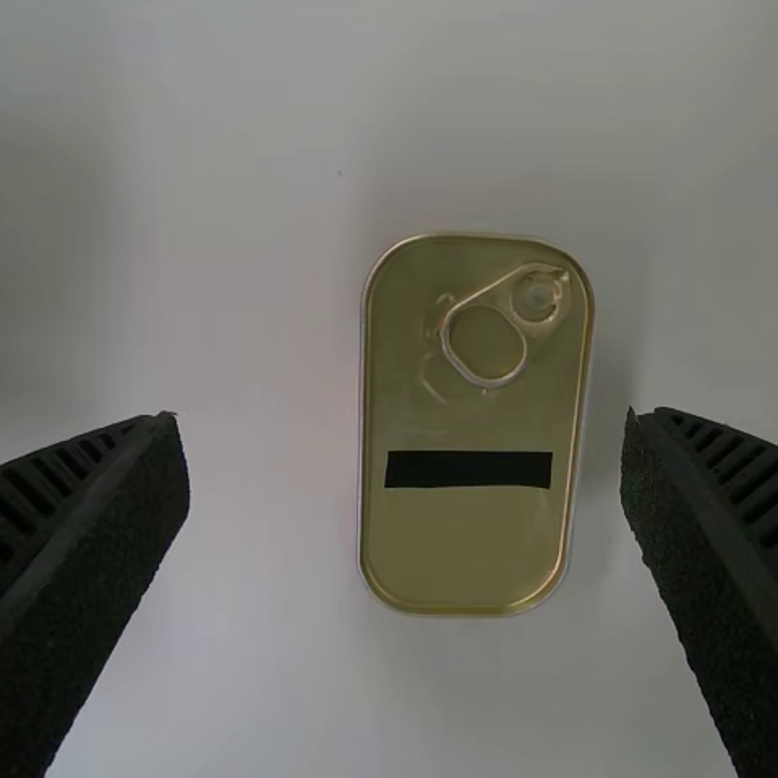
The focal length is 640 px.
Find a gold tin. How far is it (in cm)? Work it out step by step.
Location: (475, 320)
Edges: (471, 612), (479, 235)
Size in pixels = sqrt((479 - 471)^2 + (612 - 235)^2) = 377 px
Real size: about 9.8 cm
Depth = focal length * real size / size in pixels = 640 * 9.8 / 377 = 16.6 cm
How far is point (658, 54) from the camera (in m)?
0.182
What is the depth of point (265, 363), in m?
0.201
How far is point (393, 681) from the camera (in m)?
0.236
